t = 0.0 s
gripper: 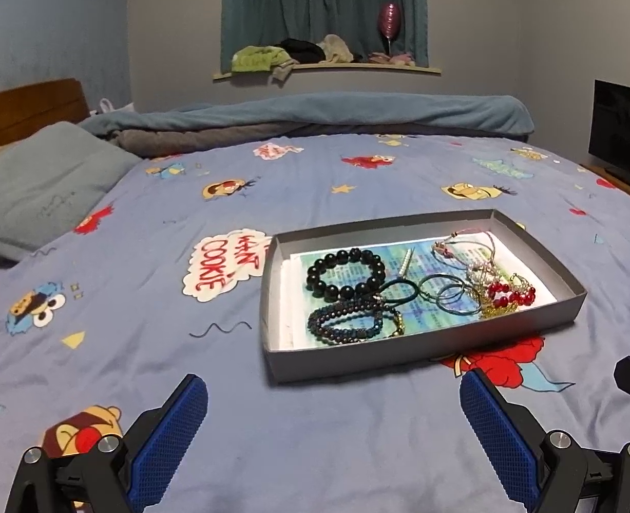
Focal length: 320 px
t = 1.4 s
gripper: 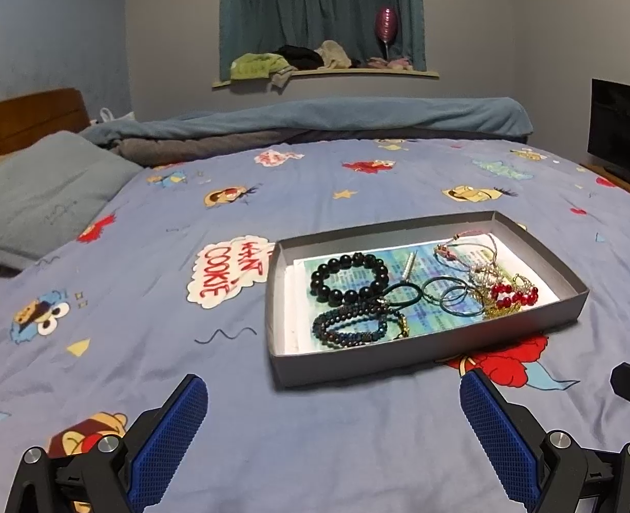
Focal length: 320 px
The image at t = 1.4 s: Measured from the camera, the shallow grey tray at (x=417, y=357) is 0.221 m away.
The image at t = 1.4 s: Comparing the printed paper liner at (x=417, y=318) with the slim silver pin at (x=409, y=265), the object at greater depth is the slim silver pin.
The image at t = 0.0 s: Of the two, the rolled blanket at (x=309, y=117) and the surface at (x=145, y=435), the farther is the rolled blanket at (x=309, y=117).
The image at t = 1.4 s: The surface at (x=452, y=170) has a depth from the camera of 0.683 m.
